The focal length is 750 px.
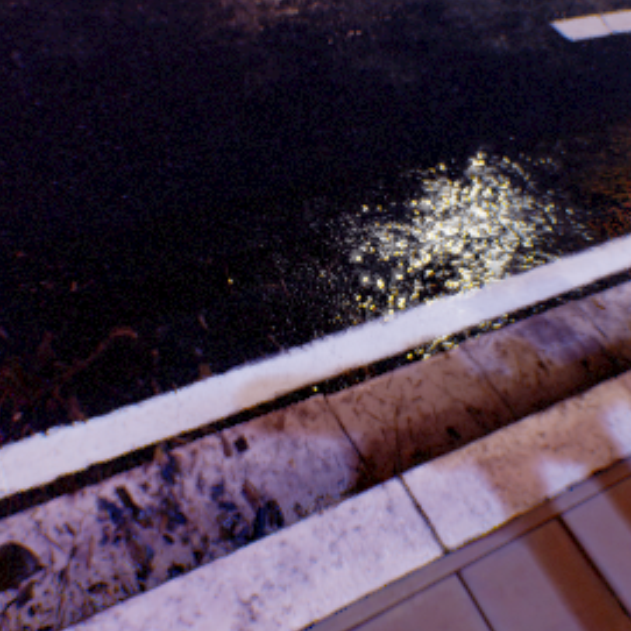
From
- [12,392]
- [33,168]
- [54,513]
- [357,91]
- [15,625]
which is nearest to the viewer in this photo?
[15,625]

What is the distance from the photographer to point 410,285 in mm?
2752

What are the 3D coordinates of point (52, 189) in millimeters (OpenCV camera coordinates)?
(-967, -474, 2732)

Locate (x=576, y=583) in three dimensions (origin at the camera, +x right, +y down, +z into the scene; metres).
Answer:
(0.66, 0.66, 1.95)

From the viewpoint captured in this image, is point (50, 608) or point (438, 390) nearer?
point (50, 608)

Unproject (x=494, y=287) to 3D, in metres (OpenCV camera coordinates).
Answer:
(0.68, -0.12, 2.82)

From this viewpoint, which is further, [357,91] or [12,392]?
[357,91]

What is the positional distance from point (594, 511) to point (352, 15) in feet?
9.37

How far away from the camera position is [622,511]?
209 cm

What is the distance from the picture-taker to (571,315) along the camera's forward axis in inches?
110

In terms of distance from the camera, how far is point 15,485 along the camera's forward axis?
2066 mm

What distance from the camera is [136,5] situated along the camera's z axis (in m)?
3.57

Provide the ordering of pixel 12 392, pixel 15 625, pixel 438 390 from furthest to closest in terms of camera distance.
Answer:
pixel 438 390, pixel 12 392, pixel 15 625

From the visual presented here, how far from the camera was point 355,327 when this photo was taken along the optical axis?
2589mm

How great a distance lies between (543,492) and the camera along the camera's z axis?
209cm

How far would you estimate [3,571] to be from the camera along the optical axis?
75.7 inches

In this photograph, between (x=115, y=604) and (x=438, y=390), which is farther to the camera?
(x=438, y=390)

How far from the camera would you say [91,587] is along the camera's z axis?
76.1 inches

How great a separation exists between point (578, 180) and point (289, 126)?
133 centimetres

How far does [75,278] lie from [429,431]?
1.27 meters

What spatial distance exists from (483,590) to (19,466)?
1261 mm

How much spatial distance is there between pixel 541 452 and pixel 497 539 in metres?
0.31

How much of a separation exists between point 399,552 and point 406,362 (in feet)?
2.51
